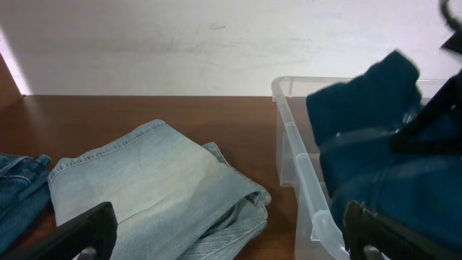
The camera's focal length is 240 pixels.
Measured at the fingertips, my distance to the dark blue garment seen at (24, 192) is 12.3 inches.
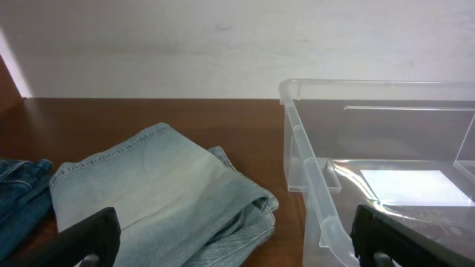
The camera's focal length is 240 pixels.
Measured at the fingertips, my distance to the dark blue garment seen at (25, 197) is 12.2 inches.
